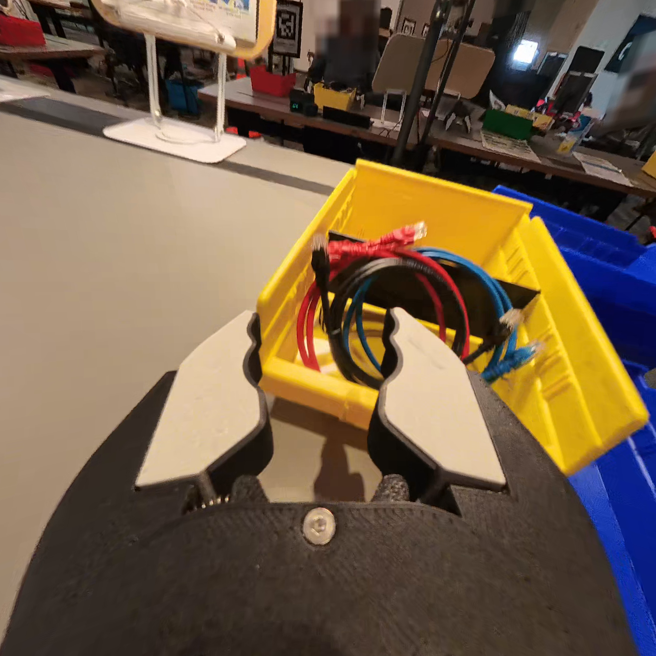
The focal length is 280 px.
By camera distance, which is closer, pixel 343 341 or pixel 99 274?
pixel 343 341

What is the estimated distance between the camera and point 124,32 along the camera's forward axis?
2.859 m

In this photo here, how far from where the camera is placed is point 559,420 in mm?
182

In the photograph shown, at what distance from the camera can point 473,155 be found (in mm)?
1478

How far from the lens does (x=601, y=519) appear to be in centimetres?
31.2

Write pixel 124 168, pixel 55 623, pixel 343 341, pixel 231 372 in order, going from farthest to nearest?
pixel 124 168 → pixel 343 341 → pixel 231 372 → pixel 55 623

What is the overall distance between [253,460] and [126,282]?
0.986ft

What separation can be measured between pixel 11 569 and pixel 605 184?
2193 mm

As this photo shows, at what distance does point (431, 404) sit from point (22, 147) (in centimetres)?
70.1

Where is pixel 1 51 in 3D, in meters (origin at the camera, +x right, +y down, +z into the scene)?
(-1.784, -1.507, 1.546)

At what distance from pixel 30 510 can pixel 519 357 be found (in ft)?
1.087

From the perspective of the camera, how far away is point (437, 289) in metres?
0.243

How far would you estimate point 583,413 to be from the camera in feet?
0.548

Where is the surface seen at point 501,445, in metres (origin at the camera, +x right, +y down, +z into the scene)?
(0.041, 0.028, 0.068)

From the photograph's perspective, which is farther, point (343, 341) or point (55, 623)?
point (343, 341)

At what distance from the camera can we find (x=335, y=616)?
4.0 centimetres

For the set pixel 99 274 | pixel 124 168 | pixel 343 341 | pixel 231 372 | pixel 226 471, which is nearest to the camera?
pixel 226 471

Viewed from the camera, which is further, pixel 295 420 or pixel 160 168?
pixel 160 168

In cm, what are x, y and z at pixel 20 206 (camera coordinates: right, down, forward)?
(-37.8, -14.9, 34.5)

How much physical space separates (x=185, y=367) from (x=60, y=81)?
3.031 m

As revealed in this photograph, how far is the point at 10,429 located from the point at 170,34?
0.655 meters

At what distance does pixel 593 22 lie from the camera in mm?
4966

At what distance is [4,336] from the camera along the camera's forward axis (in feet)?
0.750
